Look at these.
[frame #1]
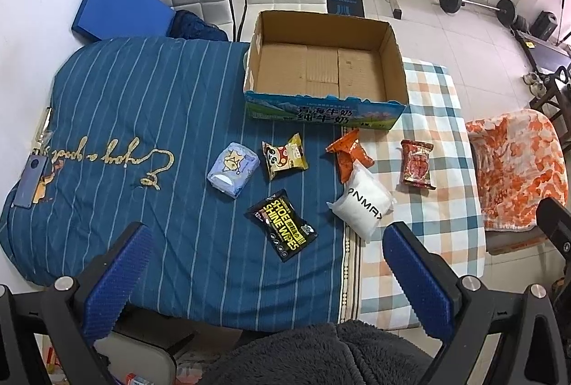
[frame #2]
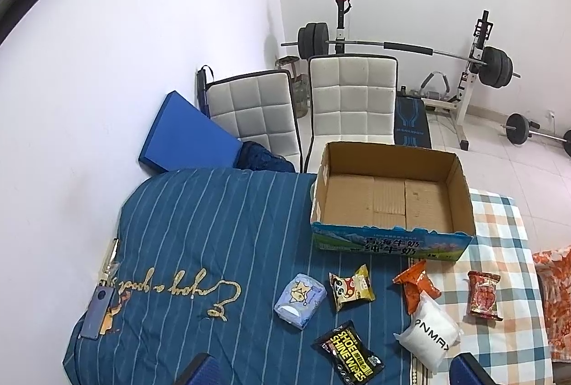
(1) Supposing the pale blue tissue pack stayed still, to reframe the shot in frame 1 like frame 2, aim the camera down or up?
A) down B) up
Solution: B
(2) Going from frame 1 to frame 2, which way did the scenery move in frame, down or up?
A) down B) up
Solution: A
